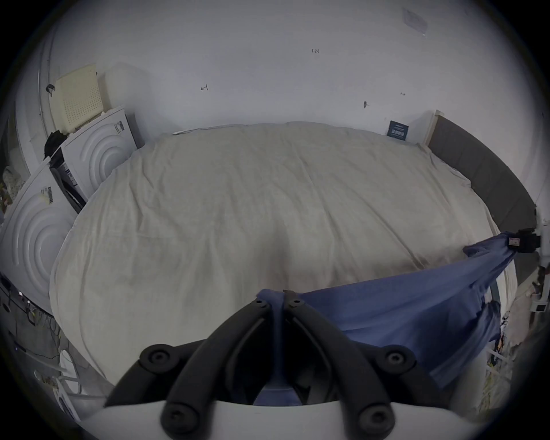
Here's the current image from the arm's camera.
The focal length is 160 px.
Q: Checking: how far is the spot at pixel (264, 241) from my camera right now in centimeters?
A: approx. 29.7 centimetres
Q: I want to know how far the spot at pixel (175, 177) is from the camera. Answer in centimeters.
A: approx. 45.2 centimetres
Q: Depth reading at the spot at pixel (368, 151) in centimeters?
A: approx. 58.7 centimetres
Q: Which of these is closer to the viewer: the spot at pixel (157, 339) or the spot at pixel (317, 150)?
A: the spot at pixel (157, 339)
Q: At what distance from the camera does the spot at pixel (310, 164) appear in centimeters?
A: approx. 47.6 centimetres
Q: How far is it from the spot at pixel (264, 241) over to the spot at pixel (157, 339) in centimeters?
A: approx. 26.5 centimetres
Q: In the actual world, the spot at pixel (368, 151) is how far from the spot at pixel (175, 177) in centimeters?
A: approx. 75.3 centimetres
